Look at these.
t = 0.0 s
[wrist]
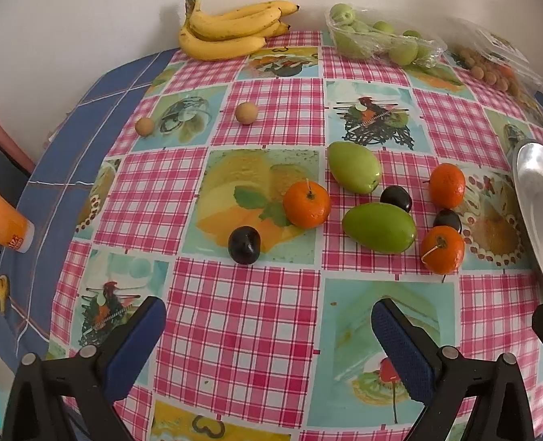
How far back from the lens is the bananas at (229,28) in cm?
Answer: 31.1 centimetres
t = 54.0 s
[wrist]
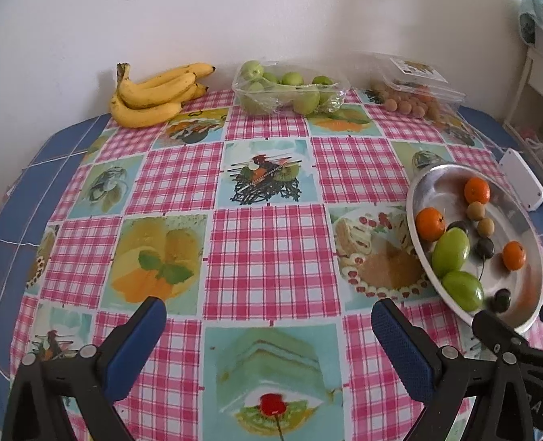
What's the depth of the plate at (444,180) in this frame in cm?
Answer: 27.1 centimetres
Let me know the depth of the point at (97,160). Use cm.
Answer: 35.5 centimetres
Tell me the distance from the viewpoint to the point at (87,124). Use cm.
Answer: 46.4 centimetres
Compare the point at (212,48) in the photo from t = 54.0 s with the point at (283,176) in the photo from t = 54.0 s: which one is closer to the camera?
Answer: the point at (283,176) in the photo from t = 54.0 s
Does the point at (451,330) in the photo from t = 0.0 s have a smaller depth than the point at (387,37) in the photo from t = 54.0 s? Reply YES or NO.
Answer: YES
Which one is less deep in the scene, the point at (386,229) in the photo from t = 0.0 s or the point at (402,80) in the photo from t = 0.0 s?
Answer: the point at (386,229) in the photo from t = 0.0 s
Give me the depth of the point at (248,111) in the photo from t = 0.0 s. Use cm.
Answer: 25.2 centimetres
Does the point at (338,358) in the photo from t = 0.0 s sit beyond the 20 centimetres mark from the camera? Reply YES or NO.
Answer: NO
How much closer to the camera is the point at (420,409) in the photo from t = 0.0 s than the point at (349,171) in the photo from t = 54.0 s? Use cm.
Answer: 18.3 centimetres
